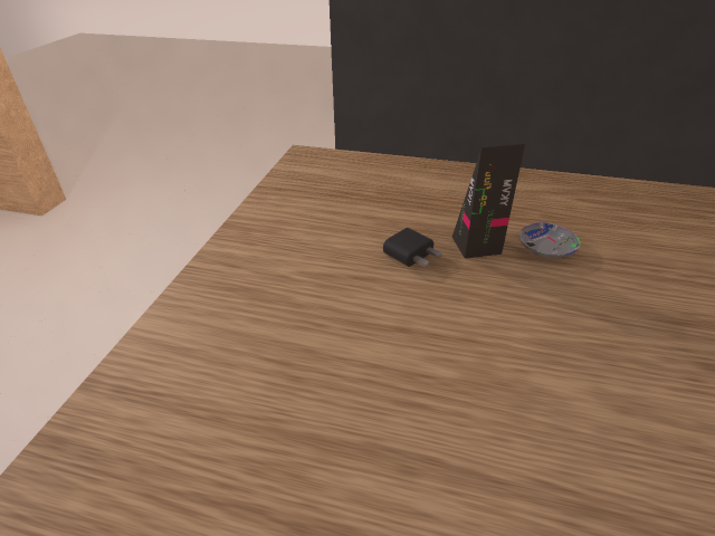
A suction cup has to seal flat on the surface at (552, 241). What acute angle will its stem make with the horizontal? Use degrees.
89°

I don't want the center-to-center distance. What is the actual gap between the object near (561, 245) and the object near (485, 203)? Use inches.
1 inch

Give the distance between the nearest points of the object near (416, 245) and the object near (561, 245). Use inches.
4 inches

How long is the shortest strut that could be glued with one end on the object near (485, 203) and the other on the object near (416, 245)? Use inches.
1 inch

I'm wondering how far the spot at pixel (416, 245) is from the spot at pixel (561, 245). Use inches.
7 inches

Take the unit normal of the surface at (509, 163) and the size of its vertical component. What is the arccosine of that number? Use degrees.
90°

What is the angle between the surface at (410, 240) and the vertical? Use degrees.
90°

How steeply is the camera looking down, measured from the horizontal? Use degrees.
38°

